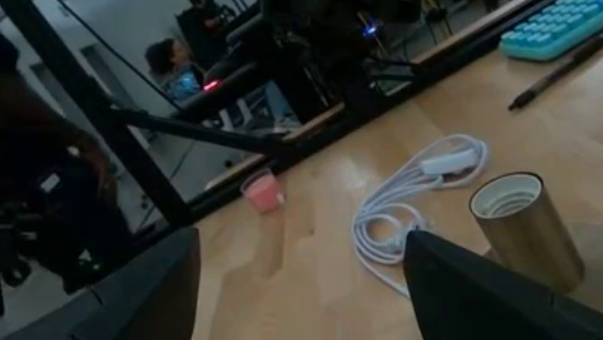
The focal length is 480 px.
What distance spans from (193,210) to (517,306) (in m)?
0.788

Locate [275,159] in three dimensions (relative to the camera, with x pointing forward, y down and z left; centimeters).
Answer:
(80.6, -1.8, 4.6)

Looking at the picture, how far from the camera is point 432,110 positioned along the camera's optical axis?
66.5 cm

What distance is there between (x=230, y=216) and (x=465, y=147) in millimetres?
392

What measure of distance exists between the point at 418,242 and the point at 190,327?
4.9 centimetres

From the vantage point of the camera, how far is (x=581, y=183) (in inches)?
14.95

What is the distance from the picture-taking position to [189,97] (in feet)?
4.224

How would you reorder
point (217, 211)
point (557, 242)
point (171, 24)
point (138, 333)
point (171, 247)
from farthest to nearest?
point (171, 24)
point (217, 211)
point (557, 242)
point (171, 247)
point (138, 333)

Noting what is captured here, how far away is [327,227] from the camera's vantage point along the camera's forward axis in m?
0.547

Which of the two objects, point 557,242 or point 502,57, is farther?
point 502,57

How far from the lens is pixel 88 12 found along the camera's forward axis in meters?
4.351

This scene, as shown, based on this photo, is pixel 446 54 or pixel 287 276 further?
pixel 446 54

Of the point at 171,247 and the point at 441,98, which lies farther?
the point at 441,98

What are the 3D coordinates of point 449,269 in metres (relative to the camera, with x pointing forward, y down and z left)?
(0.087, 0.017, -0.026)

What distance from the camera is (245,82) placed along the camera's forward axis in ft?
3.960

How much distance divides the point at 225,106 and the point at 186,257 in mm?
1164

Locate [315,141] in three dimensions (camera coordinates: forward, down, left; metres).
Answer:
(0.783, -0.046, -0.020)

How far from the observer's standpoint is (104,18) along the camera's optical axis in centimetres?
439.3

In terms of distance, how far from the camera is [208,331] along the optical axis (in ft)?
1.642

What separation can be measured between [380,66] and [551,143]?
1.118 feet

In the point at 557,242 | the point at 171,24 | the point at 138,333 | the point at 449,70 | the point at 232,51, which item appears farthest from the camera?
the point at 171,24

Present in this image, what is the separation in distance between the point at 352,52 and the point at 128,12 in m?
4.302

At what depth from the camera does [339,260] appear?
1.560ft
